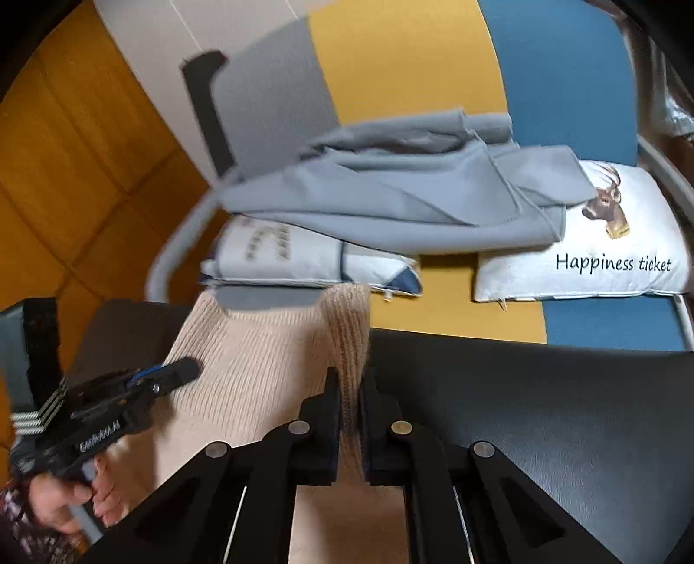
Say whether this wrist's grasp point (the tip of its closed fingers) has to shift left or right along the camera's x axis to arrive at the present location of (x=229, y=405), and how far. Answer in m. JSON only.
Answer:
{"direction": "left", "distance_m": 0.085}

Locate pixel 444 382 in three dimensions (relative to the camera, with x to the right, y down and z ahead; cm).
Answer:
(6.9, 5.4, 17.1)

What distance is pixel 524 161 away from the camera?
32.7 centimetres

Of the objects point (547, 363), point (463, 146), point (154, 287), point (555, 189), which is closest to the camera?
point (547, 363)

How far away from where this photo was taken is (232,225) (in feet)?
1.92

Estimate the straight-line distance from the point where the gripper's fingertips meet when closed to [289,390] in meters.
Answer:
0.06

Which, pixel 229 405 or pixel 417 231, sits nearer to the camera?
pixel 229 405

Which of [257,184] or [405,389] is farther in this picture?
[257,184]

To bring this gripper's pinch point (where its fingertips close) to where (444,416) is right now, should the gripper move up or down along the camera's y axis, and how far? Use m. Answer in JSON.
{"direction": "down", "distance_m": 0.038}

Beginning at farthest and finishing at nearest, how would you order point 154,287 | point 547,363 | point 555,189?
point 154,287 → point 555,189 → point 547,363

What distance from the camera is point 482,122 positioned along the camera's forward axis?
1.196 ft

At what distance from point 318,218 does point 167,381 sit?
1.229ft

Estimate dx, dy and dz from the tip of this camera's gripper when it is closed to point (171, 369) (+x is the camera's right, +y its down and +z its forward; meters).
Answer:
(-0.128, 0.011, 0.031)

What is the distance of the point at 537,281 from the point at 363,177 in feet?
1.11

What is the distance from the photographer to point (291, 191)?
0.49 meters

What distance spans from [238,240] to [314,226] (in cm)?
19.8

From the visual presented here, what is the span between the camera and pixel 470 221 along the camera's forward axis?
13.14 inches

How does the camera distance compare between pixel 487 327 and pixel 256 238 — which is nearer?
pixel 487 327

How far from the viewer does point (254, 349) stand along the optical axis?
0.626 feet

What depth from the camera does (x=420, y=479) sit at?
52 millimetres

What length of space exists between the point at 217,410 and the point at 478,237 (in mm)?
359

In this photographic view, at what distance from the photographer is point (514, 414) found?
139 mm

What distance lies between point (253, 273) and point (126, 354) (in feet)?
1.01

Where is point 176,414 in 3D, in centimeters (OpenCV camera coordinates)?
(-13.8, 9.0, 17.2)

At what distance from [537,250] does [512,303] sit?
0.10m

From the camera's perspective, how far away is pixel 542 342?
32.5 cm

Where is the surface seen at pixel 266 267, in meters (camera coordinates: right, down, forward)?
(-0.155, -0.072, 0.500)
